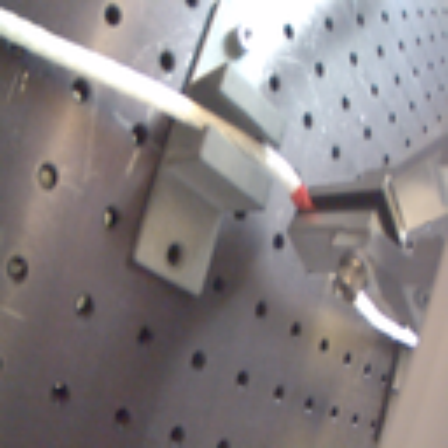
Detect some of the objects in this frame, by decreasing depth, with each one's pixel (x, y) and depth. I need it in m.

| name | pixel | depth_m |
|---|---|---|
| gray metal bracket | [204, 176] | 0.119 |
| gray metal bracket | [225, 89] | 0.114 |

